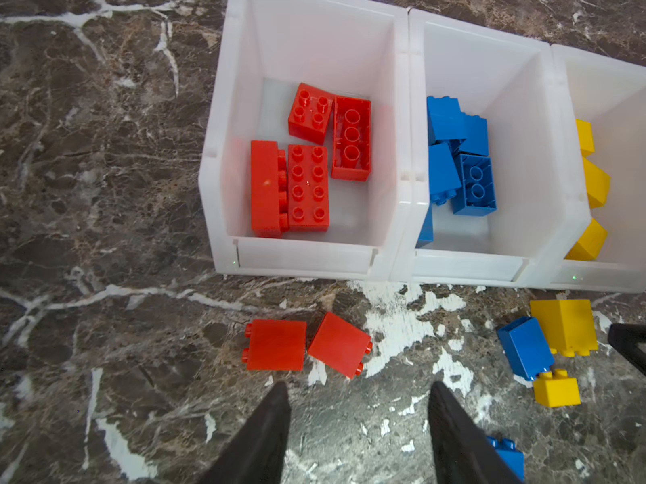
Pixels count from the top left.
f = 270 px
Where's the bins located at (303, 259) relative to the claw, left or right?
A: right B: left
B: left
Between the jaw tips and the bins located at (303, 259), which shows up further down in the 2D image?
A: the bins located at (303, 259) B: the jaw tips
B: the jaw tips
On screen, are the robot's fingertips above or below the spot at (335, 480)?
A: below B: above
B: above
